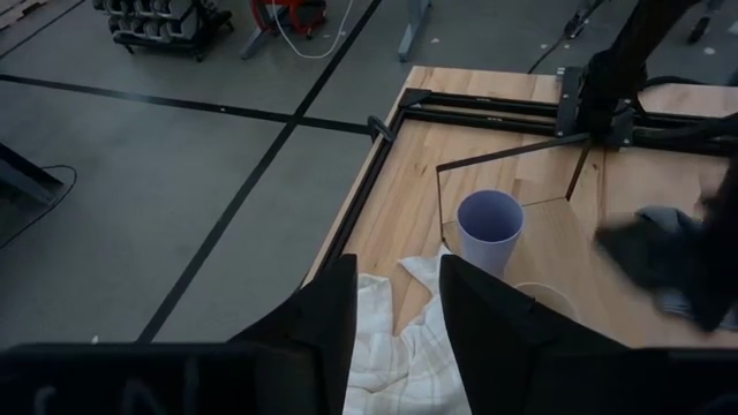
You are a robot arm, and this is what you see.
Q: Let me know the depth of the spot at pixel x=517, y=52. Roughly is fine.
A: 2.3 m
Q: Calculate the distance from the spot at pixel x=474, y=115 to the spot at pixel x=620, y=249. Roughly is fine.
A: 0.6 m
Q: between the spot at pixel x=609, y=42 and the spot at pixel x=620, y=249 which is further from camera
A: the spot at pixel x=609, y=42
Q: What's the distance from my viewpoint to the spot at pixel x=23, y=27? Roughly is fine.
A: 3.9 m
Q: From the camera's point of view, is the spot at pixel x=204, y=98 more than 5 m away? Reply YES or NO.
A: NO
